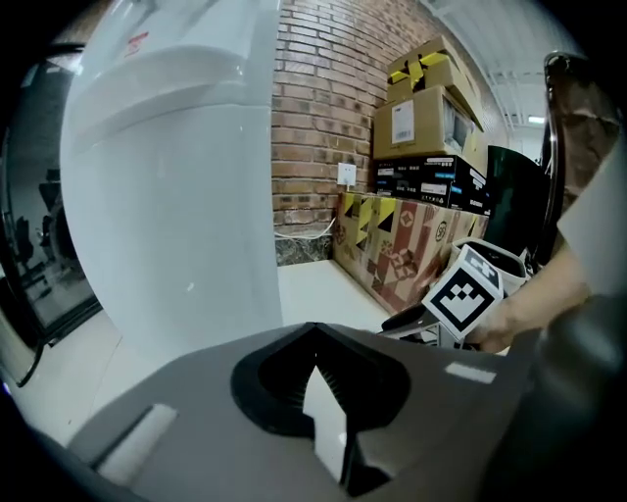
How far is the spot at (381, 199) located from the spot at (397, 257)?
(A) 493 mm (B) 89 mm (C) 158 mm (D) 279 mm
(C) 158 mm

How far is the spot at (275, 163) located from the spot at (248, 166)?
(A) 433 mm (B) 755 mm
(A) 433 mm

How far is the spot at (396, 145) located from the spot at (396, 203)?
(A) 313 mm (B) 677 mm
(A) 313 mm

Pick the nearer of the spot at (275, 163) and the spot at (397, 257).
(A) the spot at (397, 257) (B) the spot at (275, 163)
(A) the spot at (397, 257)

From where this photo was taken, how far away is the spot at (248, 166)?
(A) 191 mm (B) 291 mm (C) 125 mm (D) 82 mm
(C) 125 mm

